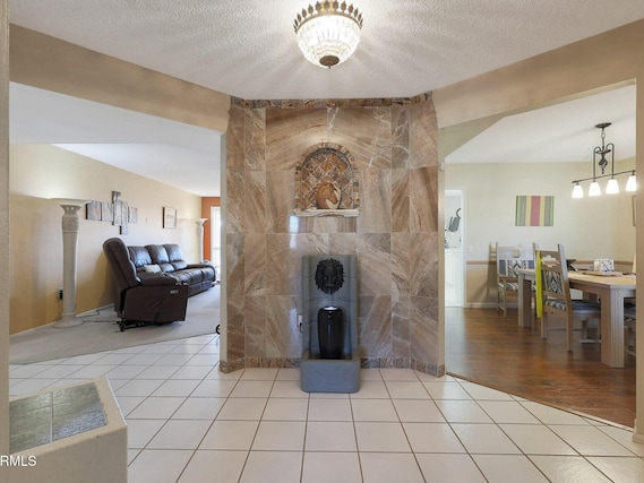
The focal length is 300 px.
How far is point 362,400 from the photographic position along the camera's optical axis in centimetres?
221

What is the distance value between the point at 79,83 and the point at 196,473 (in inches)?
99.4

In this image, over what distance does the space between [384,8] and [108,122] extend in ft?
7.61

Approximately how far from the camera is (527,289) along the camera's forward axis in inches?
164

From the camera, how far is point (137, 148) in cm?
434

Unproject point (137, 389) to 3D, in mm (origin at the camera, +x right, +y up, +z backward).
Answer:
(-1473, -1181, -2366)

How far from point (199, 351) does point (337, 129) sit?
8.80 ft

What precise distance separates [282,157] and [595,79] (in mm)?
2252

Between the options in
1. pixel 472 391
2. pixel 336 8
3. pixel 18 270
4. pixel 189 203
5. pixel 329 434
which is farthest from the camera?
pixel 189 203

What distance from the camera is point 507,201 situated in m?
5.21

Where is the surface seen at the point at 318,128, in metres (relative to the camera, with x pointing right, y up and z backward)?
(-0.03, 1.04, -2.76)

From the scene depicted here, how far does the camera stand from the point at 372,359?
2.77 meters

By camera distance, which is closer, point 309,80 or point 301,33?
point 301,33

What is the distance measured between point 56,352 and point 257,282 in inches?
92.8

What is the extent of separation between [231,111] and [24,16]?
1.34 m

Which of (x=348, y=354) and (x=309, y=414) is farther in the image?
(x=348, y=354)

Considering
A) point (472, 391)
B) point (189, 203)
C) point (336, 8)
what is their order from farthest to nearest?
point (189, 203) → point (472, 391) → point (336, 8)

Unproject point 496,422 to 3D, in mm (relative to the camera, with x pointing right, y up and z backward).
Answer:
(1134, -1177, -1971)

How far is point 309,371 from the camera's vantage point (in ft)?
7.65

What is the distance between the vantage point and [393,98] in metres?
2.73

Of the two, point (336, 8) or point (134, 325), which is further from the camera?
point (134, 325)

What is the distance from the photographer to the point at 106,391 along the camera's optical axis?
1.09 m

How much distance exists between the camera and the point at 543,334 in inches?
144
